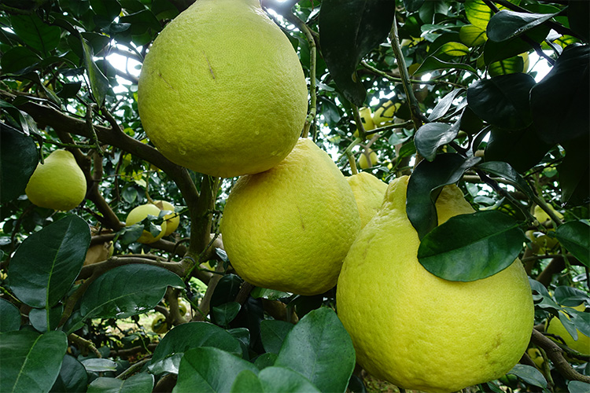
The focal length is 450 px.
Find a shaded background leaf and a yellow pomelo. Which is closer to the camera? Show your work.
Shaded background leaf: pixel (432, 188), depth: about 39.3 cm
Yellow pomelo: pixel (292, 222), depth: about 47.0 cm
Compare the depths: 39.3 < 47.0
Closer: shaded background leaf
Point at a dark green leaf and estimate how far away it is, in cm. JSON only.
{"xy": [471, 246], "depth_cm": 37.7}
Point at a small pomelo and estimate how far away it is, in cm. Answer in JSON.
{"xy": [57, 182], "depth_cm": 99.5}
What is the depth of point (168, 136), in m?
0.421
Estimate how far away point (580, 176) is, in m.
0.386
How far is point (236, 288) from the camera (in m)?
0.688
